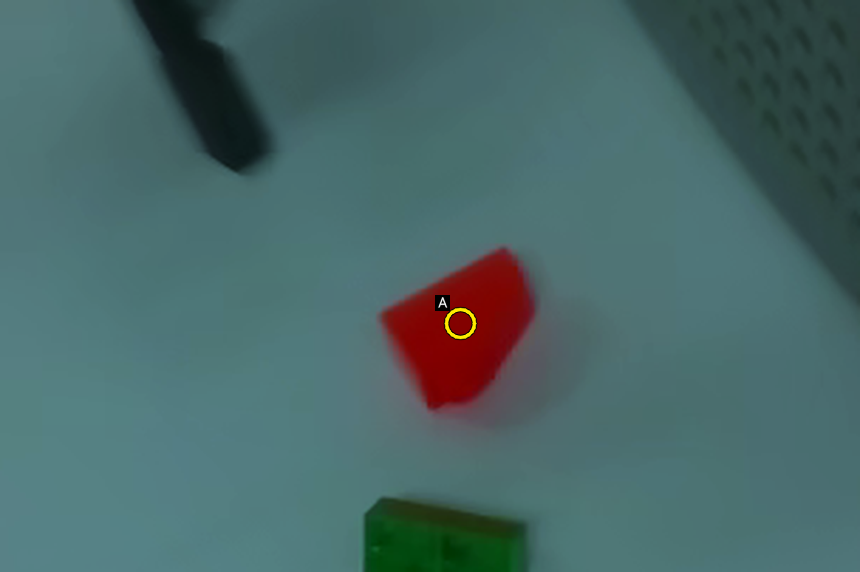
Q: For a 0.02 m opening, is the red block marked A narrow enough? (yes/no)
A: No.
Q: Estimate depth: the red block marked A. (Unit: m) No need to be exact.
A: Looking through the camera, the red block marked A is about 0.36 m away.
